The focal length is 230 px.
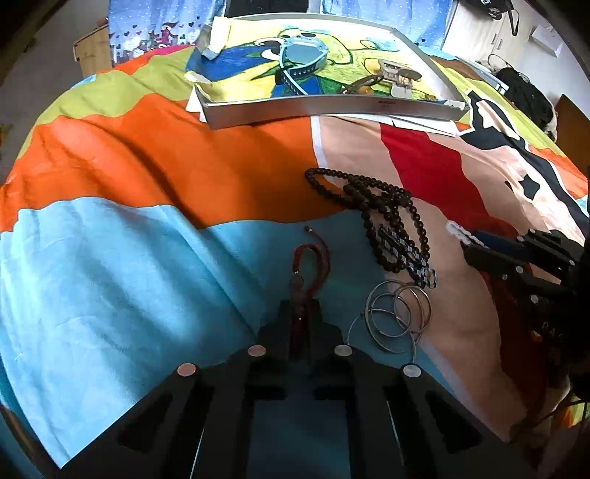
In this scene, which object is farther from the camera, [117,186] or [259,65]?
[259,65]

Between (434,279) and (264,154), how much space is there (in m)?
0.154

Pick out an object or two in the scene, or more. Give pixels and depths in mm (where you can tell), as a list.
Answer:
- blue watch (302, 55): 199 mm
- black bead necklace (372, 199)
- silver tray (332, 107): 196 mm
- black bag (527, 100)
- red cord bracelet (311, 258)
- black-and-white band (405, 258)

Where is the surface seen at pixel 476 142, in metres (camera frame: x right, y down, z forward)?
(0.312, -0.183, 0.267)

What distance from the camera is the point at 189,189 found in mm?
136

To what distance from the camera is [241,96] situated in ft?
0.645

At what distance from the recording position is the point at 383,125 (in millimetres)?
223

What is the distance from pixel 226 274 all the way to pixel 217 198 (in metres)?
0.052

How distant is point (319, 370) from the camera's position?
7.0cm

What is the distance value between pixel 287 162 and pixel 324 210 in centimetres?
5.6

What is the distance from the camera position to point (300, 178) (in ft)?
0.505

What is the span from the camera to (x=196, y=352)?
0.292 ft

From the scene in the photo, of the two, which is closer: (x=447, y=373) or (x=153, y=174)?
(x=447, y=373)

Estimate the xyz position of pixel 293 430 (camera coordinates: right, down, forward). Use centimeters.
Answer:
(-0.1, 8.1, 7.7)

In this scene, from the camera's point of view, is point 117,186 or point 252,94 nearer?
point 117,186

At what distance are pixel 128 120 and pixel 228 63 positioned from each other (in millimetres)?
145

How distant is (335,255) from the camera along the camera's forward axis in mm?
132

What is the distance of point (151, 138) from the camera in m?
0.161
